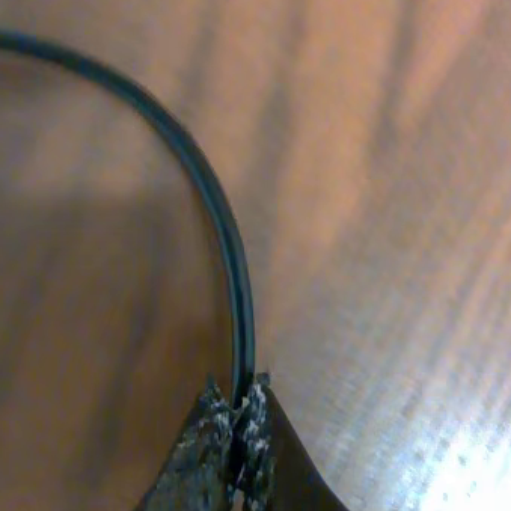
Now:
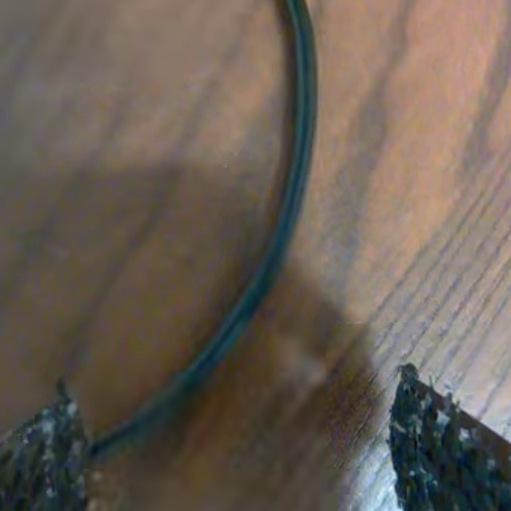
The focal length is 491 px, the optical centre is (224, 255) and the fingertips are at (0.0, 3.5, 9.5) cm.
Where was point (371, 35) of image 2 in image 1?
[267, 29]
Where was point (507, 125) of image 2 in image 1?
[412, 108]
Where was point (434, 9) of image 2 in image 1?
out of view
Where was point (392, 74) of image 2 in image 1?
[292, 68]
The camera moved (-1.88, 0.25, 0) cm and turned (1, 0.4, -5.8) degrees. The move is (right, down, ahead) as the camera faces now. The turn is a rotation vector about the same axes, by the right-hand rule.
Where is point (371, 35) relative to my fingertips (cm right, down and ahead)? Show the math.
Same point in image 1: (267, 29)
Lens distortion: small
With the camera's turn undone = (267, 29) rotated by (-1, -0.4, 5.8) degrees = (285, 45)
Shift in x = 285 - 371 = -86 px
Pixels from centre = 285 - 224 = 61 px
Depth = (focal length * move right - pixels from centre * move ahead) / shift = (491 * (-1.88) - 61 * 0) / (-86) = (-923.08 - 0) / (-86) = -923.08 / (-86) = 10.7 cm
Right of the camera = (x - centre x) * depth / focal length = (371 - 224) * 10.7 / 491 = 3.2 cm
Down from the camera = (y - centre y) * depth / focal length = (35 - 255) * 10.7 / 491 = -4.8 cm
From the fingertips = (right, down, depth) - fingertips = (3.2, -4.8, 10.7) - (0.0, 3.5, 9.5) = (3.2, -8.3, 1.2) cm
Between the fingers? no
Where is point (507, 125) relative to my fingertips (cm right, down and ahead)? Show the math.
Same point in image 1: (412, 108)
Lens distortion: small
With the camera's turn undone = (412, 108) rotated by (-1, -0.4, 5.8) degrees = (421, 137)
Shift in x = 421 - 507 = -86 px
Pixels from centre = 421 - 224 = 197 px
Depth = (focal length * move right - pixels from centre * move ahead) / shift = (491 * (-1.88) - 197 * 0) / (-86) = (-923.08 - 0) / (-86) = -923.08 / (-86) = 10.7 cm
Right of the camera = (x - centre x) * depth / focal length = (507 - 224) * 10.7 / 491 = 6.2 cm
Down from the camera = (y - centre y) * depth / focal length = (125 - 255) * 10.7 / 491 = -2.8 cm
From the fingertips = (right, down, depth) - fingertips = (6.2, -2.8, 10.7) - (0.0, 3.5, 9.5) = (6.2, -6.3, 1.2) cm
Between the fingers? no
